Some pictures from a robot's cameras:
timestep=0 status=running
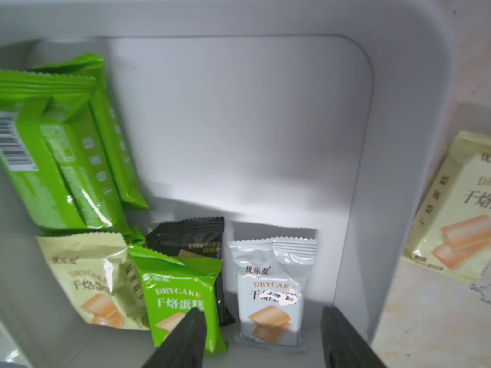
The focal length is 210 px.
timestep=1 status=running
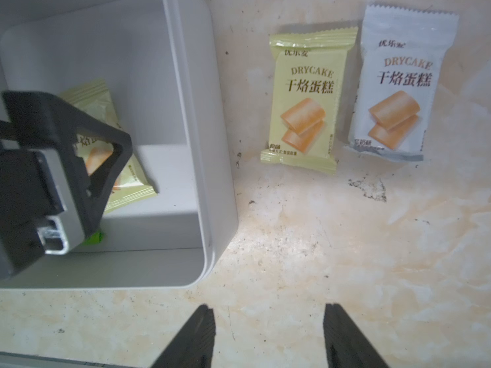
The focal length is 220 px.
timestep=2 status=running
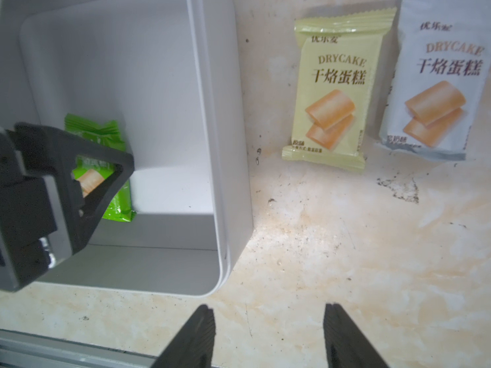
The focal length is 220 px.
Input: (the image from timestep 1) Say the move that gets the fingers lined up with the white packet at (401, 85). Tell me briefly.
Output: Go 79 mm to the right and 74 mm up.
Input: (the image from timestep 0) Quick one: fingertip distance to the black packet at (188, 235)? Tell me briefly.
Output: Estimated at 65 mm.
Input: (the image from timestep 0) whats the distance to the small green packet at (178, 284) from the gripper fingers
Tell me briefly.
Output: I estimate 53 mm.
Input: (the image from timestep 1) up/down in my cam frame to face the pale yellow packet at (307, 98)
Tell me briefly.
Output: It has to go up to point at the pale yellow packet at (307, 98).
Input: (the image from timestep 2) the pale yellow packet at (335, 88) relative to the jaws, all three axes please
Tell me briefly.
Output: 37 mm to the right, 73 mm up and 78 mm forward, gripper frame.
